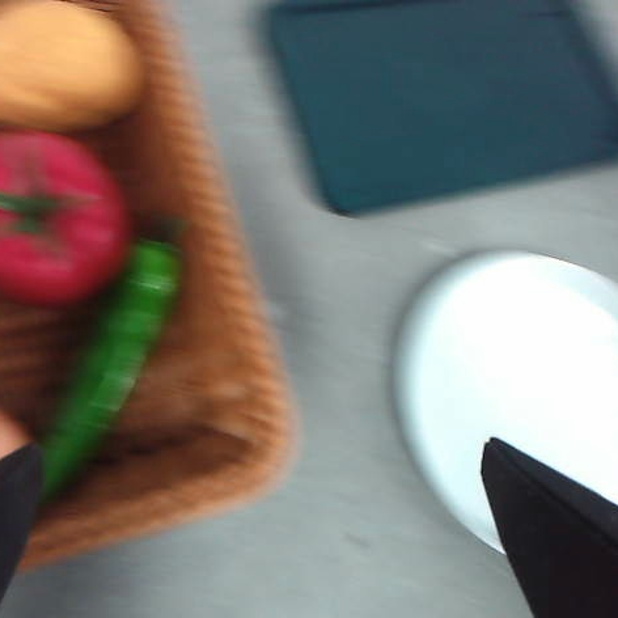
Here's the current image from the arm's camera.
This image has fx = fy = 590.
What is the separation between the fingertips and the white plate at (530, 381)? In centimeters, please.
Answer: Something like 29.8 cm.
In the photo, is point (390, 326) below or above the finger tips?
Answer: Point (390, 326) appears above the finger tips in the photo.
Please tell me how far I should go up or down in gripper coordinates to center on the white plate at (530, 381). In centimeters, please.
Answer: The up/down offset of the white plate at (530, 381) from the tool axis, in gripper coordinates, is 9.8 cm down.
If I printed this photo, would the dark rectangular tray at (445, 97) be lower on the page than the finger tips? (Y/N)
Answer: N.
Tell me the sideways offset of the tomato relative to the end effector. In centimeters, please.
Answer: About 10.5 cm to the left.
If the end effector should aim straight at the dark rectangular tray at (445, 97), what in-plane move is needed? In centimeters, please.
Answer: Move 12.8 cm to the right and 6.7 cm up to align with the dark rectangular tray.
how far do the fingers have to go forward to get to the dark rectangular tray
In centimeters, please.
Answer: Still 34.8 cm.
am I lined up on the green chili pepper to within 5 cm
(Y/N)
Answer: N
